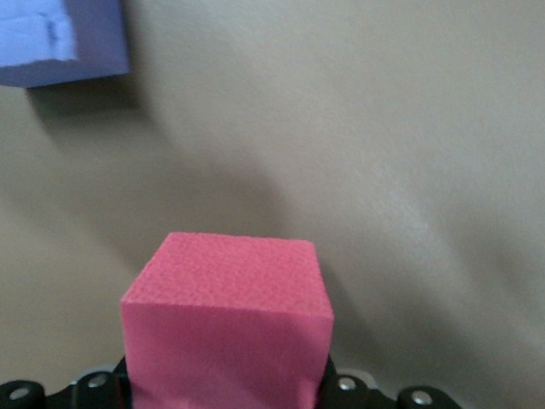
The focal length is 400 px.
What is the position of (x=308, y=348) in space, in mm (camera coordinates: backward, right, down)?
(-112, 10, 40)

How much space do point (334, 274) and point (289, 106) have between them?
0.093 m

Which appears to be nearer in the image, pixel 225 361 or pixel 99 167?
pixel 225 361

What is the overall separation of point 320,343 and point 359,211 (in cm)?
11.0

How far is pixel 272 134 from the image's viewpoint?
205mm

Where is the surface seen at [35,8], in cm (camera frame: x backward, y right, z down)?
(-14.1, -8.5, -7.1)

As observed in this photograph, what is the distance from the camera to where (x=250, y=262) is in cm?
13.8

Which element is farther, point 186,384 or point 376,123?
point 376,123

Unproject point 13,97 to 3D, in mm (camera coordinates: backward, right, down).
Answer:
(-205, -136, -56)

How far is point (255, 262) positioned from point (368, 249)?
3.78 inches

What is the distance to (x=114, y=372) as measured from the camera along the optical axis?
120 millimetres

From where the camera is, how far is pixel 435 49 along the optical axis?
194 mm

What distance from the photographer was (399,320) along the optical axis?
0.223 metres

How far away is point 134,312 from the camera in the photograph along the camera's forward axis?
108 millimetres

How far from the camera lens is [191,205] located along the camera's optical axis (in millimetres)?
214

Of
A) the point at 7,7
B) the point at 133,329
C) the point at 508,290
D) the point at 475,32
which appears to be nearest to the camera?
the point at 133,329

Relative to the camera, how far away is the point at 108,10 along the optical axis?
0.588 ft

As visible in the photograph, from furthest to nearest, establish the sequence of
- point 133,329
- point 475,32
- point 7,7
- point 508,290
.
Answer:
point 508,290 > point 475,32 > point 7,7 > point 133,329

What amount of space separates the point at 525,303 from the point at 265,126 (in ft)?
0.553

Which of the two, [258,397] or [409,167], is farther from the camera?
[409,167]

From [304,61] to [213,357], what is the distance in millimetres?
145

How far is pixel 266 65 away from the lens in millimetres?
198
